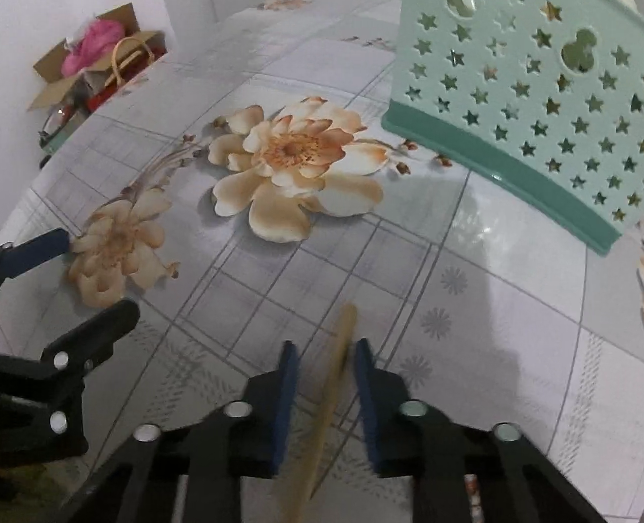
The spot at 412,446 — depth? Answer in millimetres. approximately 66 mm
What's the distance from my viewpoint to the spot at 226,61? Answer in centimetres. approximately 29.2 cm
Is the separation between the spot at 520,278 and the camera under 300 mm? yes
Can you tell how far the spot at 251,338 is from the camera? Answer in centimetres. approximately 15.1 cm
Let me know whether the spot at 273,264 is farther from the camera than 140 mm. yes
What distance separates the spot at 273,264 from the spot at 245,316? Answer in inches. approximately 1.3 in
